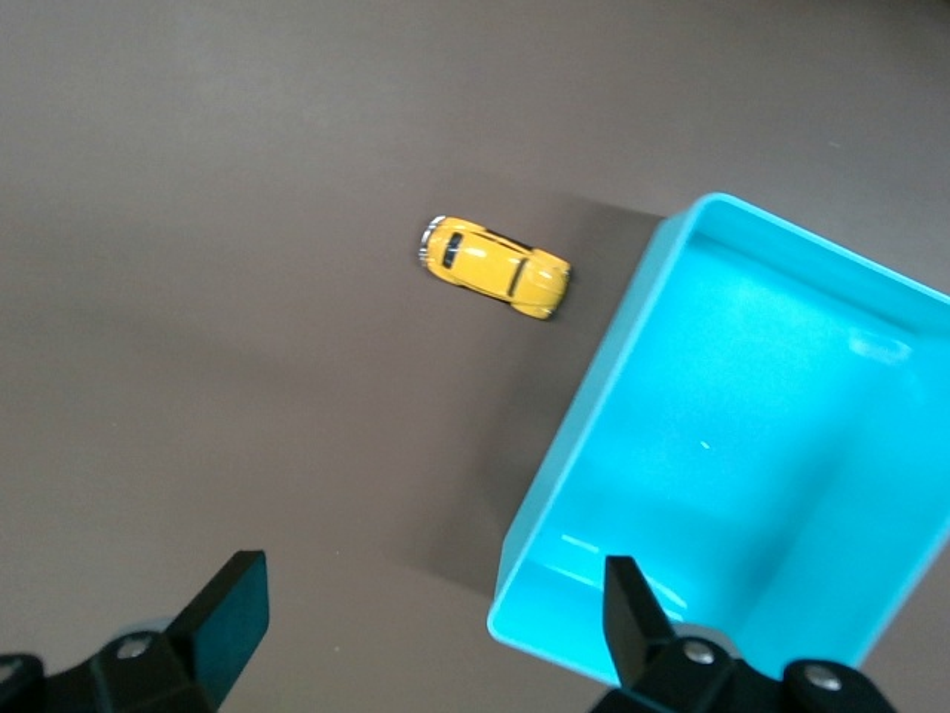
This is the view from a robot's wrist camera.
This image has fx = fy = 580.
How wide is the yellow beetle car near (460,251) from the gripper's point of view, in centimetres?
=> 4.5 centimetres
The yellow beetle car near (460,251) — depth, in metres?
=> 0.412 metres
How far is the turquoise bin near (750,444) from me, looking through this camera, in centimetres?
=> 46.2 centimetres
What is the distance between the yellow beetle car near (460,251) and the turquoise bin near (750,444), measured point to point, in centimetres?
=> 27.9 centimetres
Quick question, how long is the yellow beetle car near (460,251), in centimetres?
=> 11.3 centimetres
